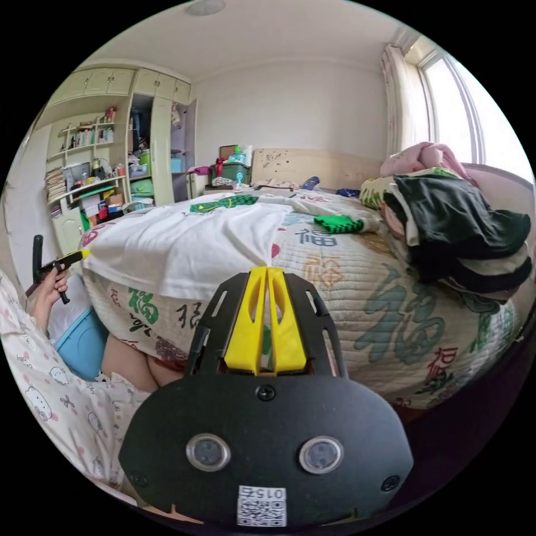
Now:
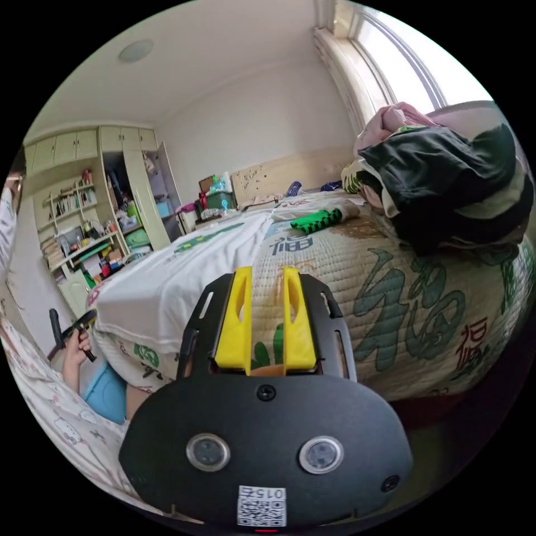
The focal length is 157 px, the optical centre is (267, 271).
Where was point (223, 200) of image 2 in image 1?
[238, 173]
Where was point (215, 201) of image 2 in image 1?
[230, 171]
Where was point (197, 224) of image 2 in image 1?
[206, 189]
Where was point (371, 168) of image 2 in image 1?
[400, 197]
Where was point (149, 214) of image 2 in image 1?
[161, 166]
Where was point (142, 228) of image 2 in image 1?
[149, 178]
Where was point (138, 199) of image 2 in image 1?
[154, 148]
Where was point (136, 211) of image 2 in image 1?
[149, 160]
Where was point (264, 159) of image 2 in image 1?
[291, 145]
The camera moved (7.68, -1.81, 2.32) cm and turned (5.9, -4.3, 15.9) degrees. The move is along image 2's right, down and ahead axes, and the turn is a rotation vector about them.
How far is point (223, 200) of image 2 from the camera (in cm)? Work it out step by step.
Same point in image 1: (238, 173)
Lens distortion: too large to triangulate
Estimated depth: about 274.8 cm
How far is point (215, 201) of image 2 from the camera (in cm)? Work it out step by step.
Same point in image 1: (230, 171)
Lens distortion: too large to triangulate
Estimated depth: about 278.5 cm
